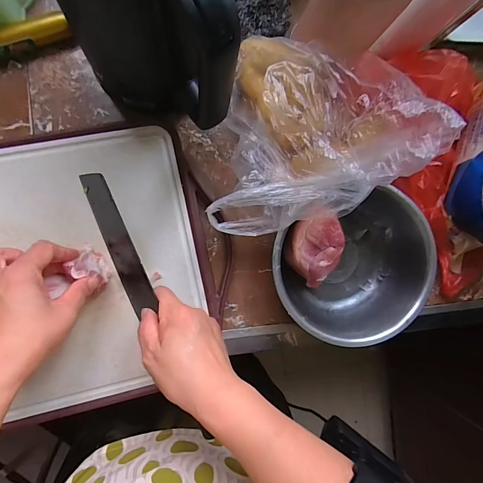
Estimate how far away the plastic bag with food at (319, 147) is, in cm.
33.1
